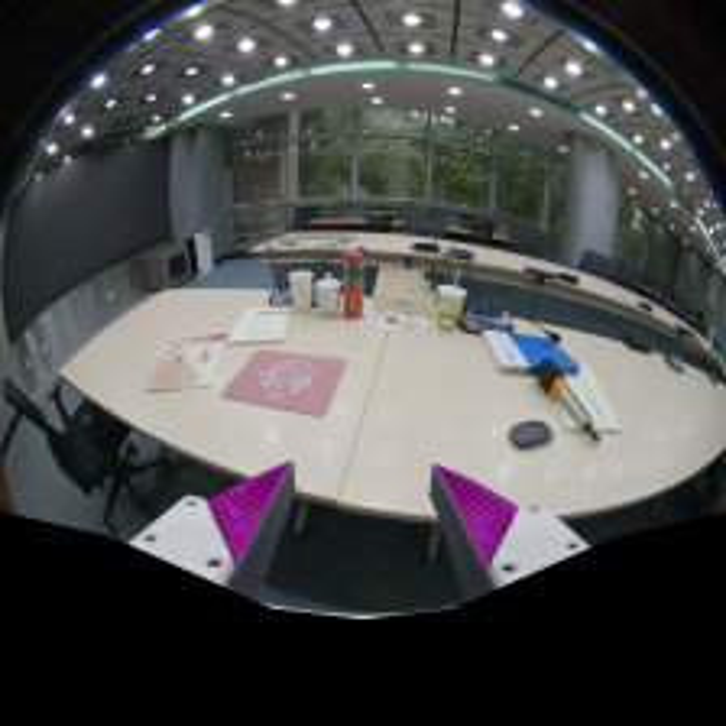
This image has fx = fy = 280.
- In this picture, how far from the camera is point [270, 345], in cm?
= 79.4
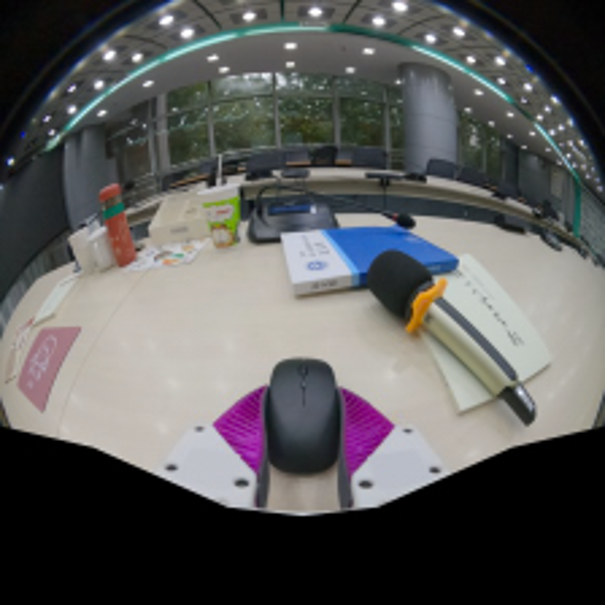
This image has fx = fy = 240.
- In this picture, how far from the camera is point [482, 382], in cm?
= 18.0
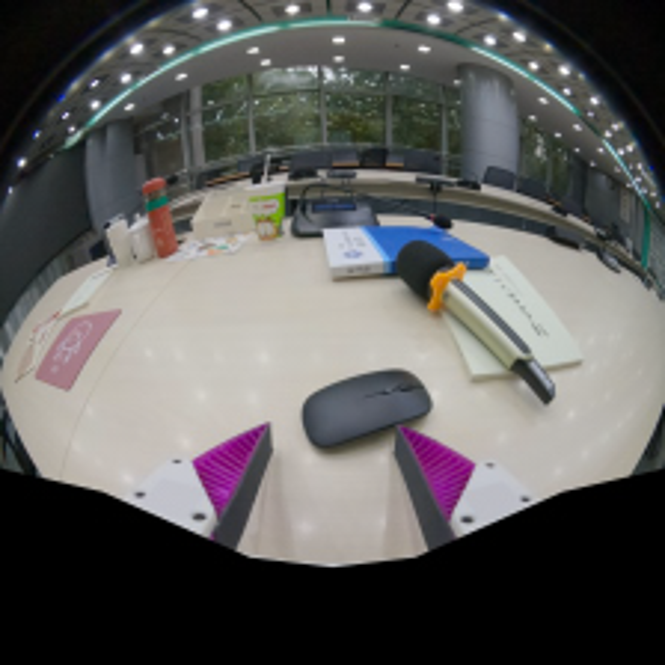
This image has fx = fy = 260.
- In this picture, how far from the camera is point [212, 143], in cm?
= 368.2
